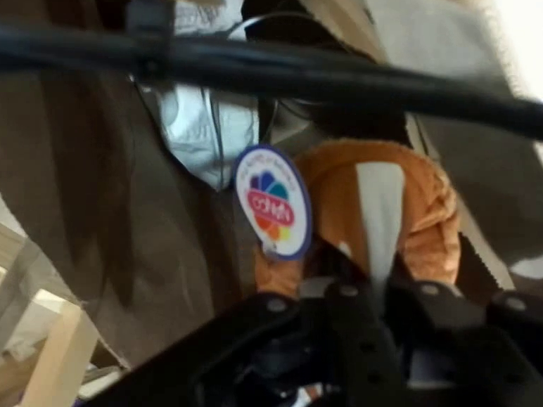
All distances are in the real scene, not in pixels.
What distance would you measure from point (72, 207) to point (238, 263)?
235mm

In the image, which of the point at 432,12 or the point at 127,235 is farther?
the point at 127,235

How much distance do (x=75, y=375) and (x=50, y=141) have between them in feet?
1.183

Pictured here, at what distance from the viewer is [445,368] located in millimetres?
103

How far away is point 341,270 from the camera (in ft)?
0.484

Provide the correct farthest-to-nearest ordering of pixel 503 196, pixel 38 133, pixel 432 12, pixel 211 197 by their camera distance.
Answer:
pixel 211 197 → pixel 38 133 → pixel 503 196 → pixel 432 12

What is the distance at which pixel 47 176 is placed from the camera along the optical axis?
20.2cm

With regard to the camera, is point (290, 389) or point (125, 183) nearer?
point (290, 389)

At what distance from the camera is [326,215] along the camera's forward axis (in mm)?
153

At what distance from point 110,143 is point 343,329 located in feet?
0.701

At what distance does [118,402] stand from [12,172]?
0.120 meters

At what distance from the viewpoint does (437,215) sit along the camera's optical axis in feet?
0.504

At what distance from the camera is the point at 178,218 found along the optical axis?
33.2 cm

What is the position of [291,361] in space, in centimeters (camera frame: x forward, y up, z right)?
(12.1, -3.7, 0.5)

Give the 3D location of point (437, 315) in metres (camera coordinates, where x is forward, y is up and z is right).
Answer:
(0.116, -0.026, 0.038)

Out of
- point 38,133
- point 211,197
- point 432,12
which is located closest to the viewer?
point 432,12

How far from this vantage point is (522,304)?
0.392 feet

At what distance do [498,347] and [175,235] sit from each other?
24.0 cm

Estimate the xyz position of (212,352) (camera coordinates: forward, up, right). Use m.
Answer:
(0.102, -0.030, -0.012)

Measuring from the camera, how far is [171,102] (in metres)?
0.386

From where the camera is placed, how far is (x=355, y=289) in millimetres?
129

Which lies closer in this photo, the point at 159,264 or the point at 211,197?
the point at 159,264
